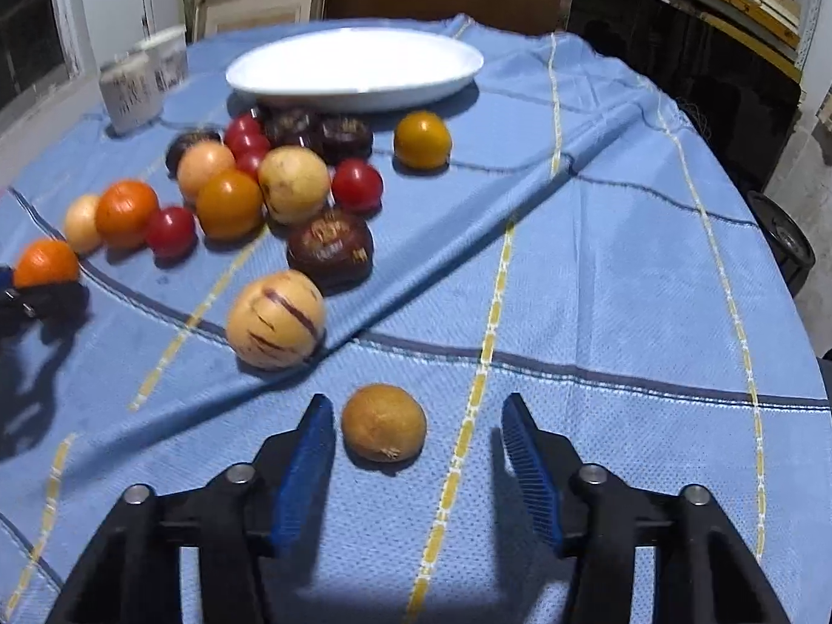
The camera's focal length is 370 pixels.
Tell which is farther away: the blue checked cloth or the white plate. Answer in a sentence.
The white plate is more distant.
Along the viewing direction, how far away is the small brownish-yellow fruit located at column 384, row 426? Answer in a sentence.
It's about 0.113 m away.
With the gripper opened to 0.01 m, will the small brownish-yellow fruit located at column 384, row 426 fit between the fingers? Yes or no?
no
